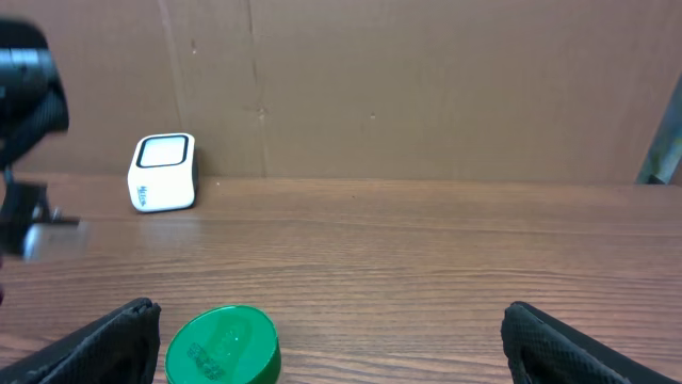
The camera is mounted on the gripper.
Input: What is the true 3D distance from point (47, 58) to point (25, 280) in cm?
Output: 31.5 centimetres
Input: What is the true 3D distance from point (604, 337) to point (337, 82) in cm?
Output: 46.6 centimetres
Input: What is the true 3D distance from point (533, 191) to point (531, 202) in cm?
Output: 4.7 centimetres
